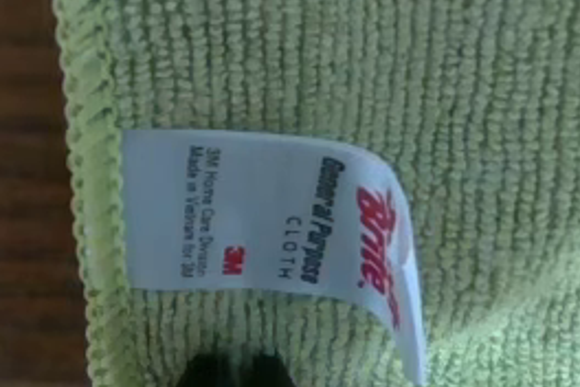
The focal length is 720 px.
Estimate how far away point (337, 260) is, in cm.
8.5
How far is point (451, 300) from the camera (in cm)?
8.7
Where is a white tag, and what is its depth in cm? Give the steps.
Position in the image: (264, 212)
Opposite edges: (123, 175), (416, 275)
Size in the image = √((416 − 123)² + (275 − 175)²) = 310 px
True size ≈ 3.6 cm
Depth = focal length × true size / size in the image = 720 × 3.6 / 310 = 8.4 cm
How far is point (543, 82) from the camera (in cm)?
8.1
